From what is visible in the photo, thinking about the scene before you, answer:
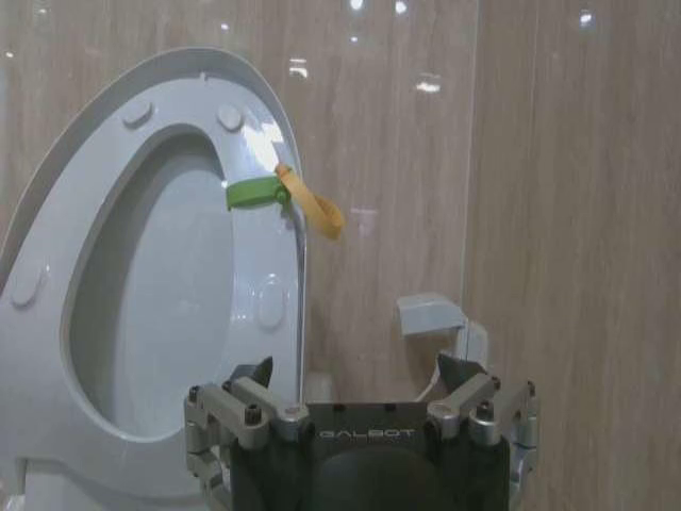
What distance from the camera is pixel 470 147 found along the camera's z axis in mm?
705

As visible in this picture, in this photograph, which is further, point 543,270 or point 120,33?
point 120,33

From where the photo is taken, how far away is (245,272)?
383 millimetres

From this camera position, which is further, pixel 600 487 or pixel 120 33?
pixel 120 33

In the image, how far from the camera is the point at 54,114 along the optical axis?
0.742 meters

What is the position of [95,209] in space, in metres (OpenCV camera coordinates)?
(-0.320, -0.052, 0.439)

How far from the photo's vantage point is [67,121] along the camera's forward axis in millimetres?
744

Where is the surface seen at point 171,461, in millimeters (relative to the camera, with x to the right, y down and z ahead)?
(-185, 161, 367)

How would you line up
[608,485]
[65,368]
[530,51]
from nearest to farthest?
[608,485] → [65,368] → [530,51]

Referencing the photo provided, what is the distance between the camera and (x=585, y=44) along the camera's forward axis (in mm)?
412

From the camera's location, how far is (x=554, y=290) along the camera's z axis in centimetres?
42.7

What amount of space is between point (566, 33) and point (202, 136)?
0.504m

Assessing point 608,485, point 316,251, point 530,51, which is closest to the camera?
point 608,485

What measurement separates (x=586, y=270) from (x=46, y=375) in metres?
0.615

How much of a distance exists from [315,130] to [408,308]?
1.124 feet

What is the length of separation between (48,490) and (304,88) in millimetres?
637

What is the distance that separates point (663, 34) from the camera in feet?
0.991

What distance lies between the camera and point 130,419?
1.435ft

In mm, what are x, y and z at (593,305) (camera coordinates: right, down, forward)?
(262, 33, 357)

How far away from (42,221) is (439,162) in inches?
25.78

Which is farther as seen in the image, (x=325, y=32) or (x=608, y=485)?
(x=325, y=32)

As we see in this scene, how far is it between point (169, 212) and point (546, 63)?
0.567 m

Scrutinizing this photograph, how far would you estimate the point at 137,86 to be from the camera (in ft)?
1.648
